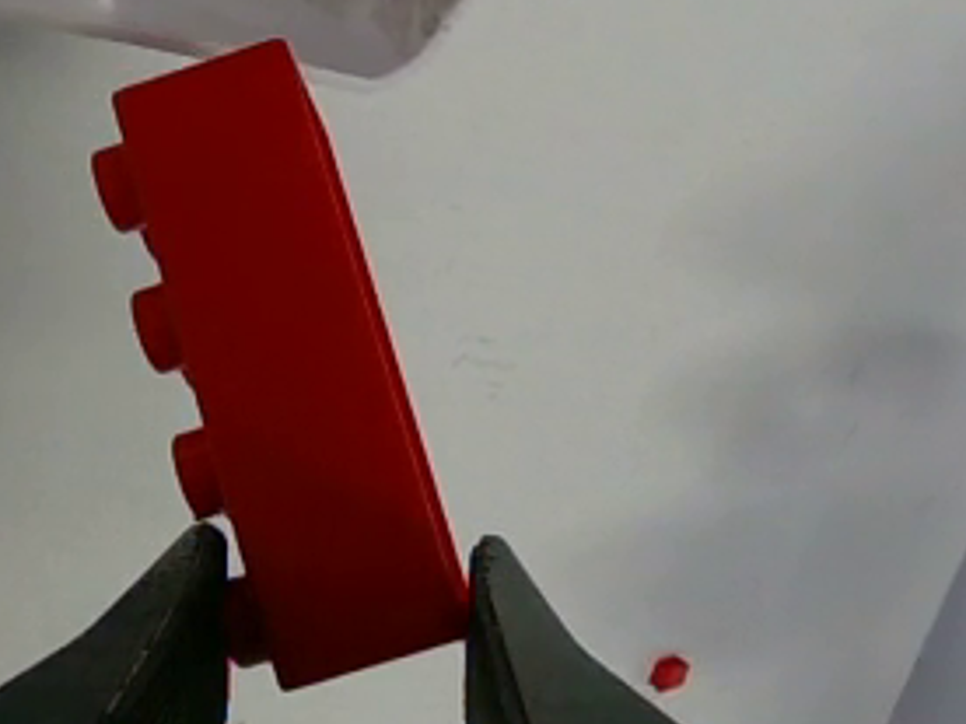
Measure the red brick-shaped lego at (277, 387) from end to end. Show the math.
Actual span ≈ 6.2 cm
Edges: (179, 74), (365, 664)
Apparent span = √((365 − 179)² + (664 − 74)²) = 619 px
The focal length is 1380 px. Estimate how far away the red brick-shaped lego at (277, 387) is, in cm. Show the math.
Depth = focal length × actual span / apparent span = 1380 × 6.2 / 619 = 13.8 cm
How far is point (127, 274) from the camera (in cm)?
26.8
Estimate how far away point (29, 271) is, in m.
0.251
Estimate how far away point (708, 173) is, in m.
0.415
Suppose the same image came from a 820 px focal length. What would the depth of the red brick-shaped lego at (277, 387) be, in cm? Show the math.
Depth = focal length × actual span / apparent span = 820 × 6.2 / 619 = 8.2 cm
